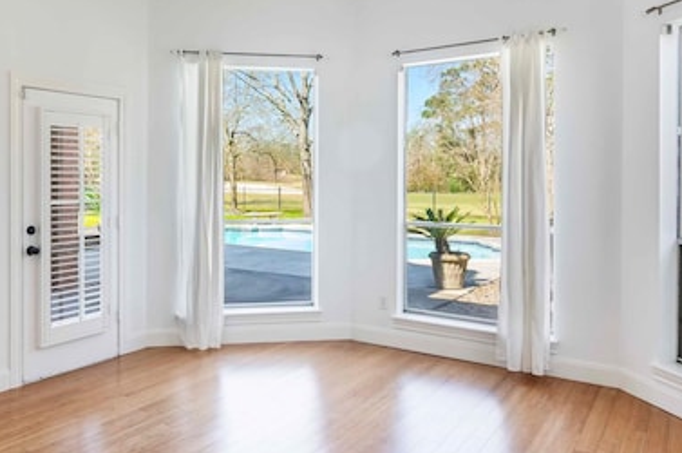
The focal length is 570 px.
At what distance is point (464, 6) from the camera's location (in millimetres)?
4563

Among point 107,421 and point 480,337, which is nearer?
point 107,421

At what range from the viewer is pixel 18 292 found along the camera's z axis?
3.69 m

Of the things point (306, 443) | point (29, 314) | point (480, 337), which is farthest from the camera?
point (480, 337)

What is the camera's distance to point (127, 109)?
14.4 ft

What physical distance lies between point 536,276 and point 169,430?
8.85 feet

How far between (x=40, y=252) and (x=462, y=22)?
3627 mm

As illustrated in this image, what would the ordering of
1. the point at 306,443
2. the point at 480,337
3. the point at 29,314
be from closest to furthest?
the point at 306,443 < the point at 29,314 < the point at 480,337

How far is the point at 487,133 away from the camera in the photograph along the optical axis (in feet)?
15.3

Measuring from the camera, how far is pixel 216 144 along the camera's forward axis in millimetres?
4592

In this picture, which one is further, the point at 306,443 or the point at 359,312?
the point at 359,312

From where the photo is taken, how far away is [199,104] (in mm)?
4544

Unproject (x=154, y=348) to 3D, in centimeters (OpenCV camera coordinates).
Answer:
(-155, 101, 469)

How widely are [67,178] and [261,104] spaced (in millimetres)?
1760

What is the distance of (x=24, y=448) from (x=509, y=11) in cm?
430

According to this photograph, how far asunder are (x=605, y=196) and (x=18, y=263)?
4.03 metres

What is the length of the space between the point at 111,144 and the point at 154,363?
68.1 inches

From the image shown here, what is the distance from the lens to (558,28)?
4263 mm

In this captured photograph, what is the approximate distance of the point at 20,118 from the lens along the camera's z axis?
3.59 m

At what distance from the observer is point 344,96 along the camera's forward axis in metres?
4.97

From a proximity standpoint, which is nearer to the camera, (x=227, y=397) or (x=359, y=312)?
(x=227, y=397)

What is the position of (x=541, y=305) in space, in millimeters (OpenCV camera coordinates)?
(1375, 532, 4350)

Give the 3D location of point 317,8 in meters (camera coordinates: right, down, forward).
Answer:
(-0.21, -1.90, 4.85)
